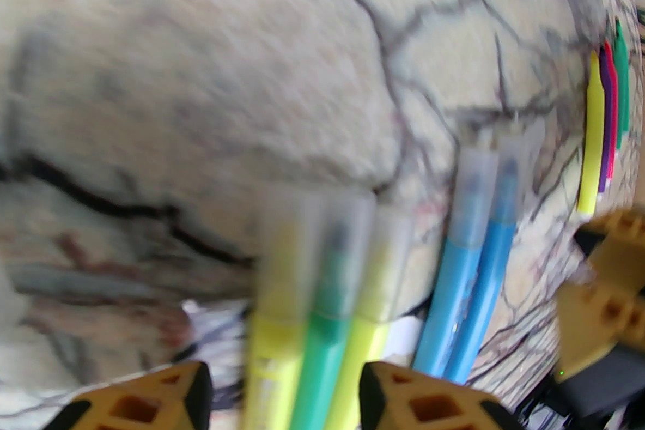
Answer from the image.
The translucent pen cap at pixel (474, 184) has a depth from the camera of 12.0 centimetres.
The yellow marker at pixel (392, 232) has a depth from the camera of 10.1 centimetres.
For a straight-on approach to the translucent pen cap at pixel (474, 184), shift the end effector 7.6 centimetres right and 3.2 centimetres up.
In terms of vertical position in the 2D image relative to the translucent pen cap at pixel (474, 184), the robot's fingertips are further down.
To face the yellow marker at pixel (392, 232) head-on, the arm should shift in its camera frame up.
